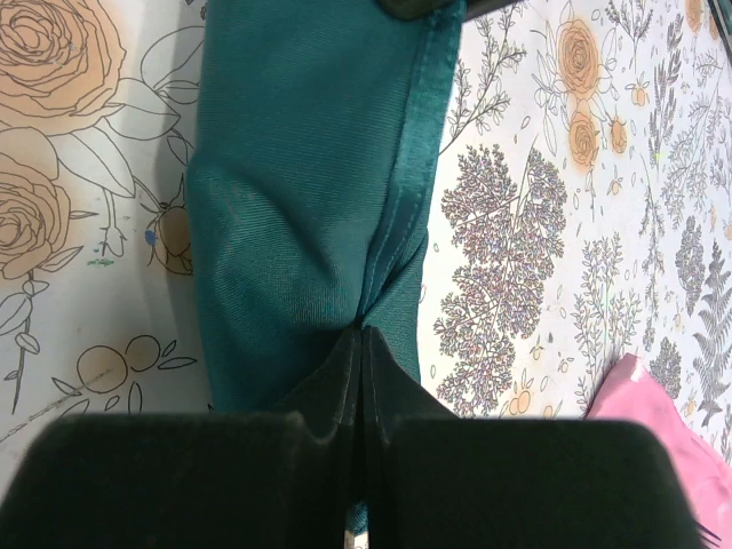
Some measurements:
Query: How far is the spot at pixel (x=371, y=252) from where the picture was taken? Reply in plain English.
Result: Its depth is about 13.7 cm.
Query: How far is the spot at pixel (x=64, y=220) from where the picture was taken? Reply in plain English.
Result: Its depth is about 10.8 cm.
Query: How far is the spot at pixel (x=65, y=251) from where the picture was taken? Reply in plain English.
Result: Its depth is about 10.9 cm.
